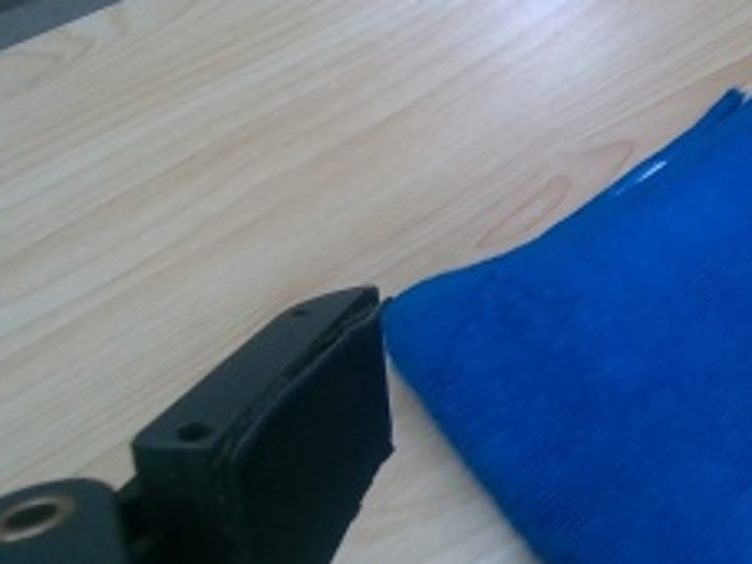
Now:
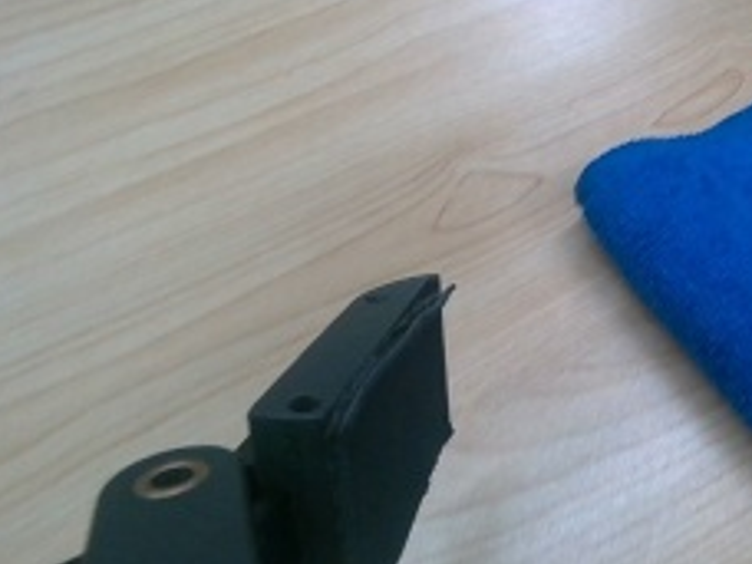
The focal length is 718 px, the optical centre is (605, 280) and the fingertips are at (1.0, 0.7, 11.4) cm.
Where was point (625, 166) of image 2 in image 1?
[415, 306]
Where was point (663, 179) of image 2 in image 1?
[452, 314]
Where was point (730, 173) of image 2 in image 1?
[536, 291]
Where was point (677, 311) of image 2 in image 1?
[462, 450]
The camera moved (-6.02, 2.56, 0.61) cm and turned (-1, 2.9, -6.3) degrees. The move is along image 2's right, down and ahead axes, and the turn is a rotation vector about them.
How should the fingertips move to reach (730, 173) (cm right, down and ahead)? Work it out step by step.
In image 1: (536, 291)
Lens distortion: small
Corrected for the turn = (536, 291) rotated by (1, -2.9, 6.3) degrees = (499, 269)
Disparity in x = 499 - 730 = -231 px
Pixels from centre = 499 - 605 = -106 px
Depth = (focal length * move right - pixels from centre * move ahead) / disparity = (718 * (-6.02) - (-106) * 0.61) / (-231) = (-4322.36 - (-64.66)) / (-231) = -4257.7 / (-231) = 18.4 cm
Right of the camera = (x - centre x) * depth / focal length = (730 - 605) * 18.4 / 718 = 3.2 cm
Down from the camera = (y - centre y) * depth / focal length = (173 - 280) * 18.4 / 718 = -2.7 cm
From the fingertips = (right, down, depth) - fingertips = (3.2, -2.7, 18.4) - (1.0, 0.7, 11.4) = (2.2, -3.4, 7.0) cm
Between the fingers? no
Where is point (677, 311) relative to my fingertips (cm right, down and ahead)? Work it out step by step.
In image 1: (462, 450)
Lens distortion: small
Corrected for the turn = (462, 450) rotated by (1, -2.9, 6.3) degrees = (407, 420)
Disparity in x = 407 - 677 = -270 px
Pixels from centre = 407 - 605 = -198 px
Depth = (focal length * move right - pixels from centre * move ahead) / disparity = (718 * (-6.02) - (-198) * 0.61) / (-270) = (-4322.36 - (-120.78)) / (-270) = -4201.58 / (-270) = 15.6 cm
Right of the camera = (x - centre x) * depth / focal length = (677 - 605) * 15.6 / 718 = 1.6 cm
Down from the camera = (y - centre y) * depth / focal length = (311 - 280) * 15.6 / 718 = 0.7 cm
From the fingertips = (right, down, depth) - fingertips = (1.6, 0.7, 15.6) - (1.0, 0.7, 11.4) = (0.6, 0.0, 4.2) cm
Between the fingers? no
